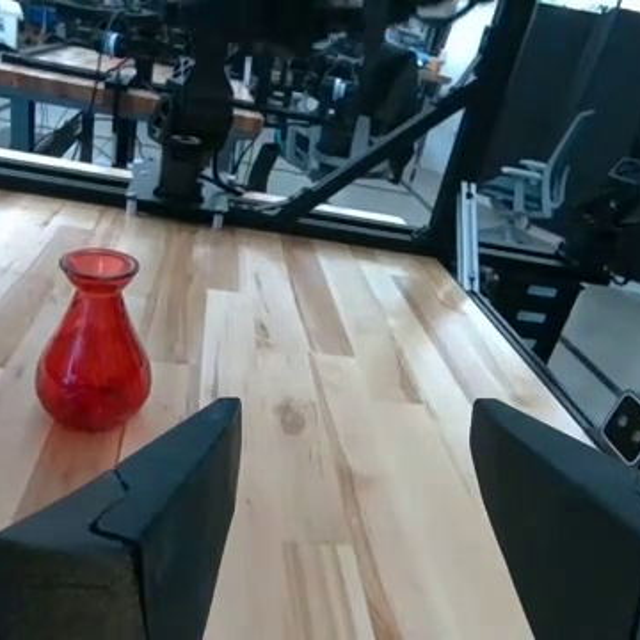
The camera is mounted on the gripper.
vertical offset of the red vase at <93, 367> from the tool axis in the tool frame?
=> Down by 8.2 cm
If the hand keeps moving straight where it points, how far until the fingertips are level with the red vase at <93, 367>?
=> ~21.0 cm
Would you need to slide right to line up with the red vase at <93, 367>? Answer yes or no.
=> No
